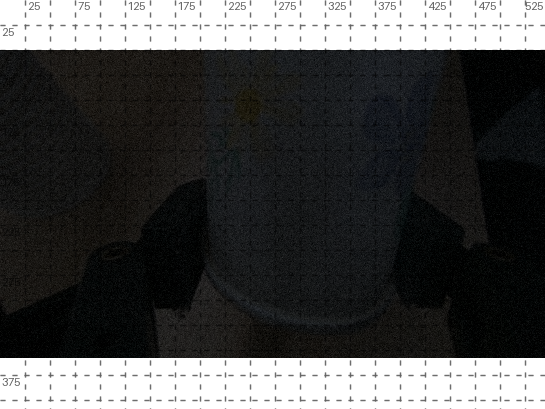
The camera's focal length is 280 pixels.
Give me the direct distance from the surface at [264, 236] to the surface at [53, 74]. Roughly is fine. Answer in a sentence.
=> The distance separating the surface at [264, 236] and the surface at [53, 74] is roughly 11 inches.
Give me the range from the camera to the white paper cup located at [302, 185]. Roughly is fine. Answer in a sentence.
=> The camera depth at the white paper cup located at [302, 185] is 2 inches.
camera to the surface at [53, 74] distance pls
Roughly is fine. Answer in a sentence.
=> The distance between the lens and the surface at [53, 74] is 9 inches.
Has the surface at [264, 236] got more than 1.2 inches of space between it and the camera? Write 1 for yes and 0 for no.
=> 1
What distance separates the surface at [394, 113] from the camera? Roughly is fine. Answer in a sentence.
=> Relative to the camera, the surface at [394, 113] sits at a depth of 2 inches.
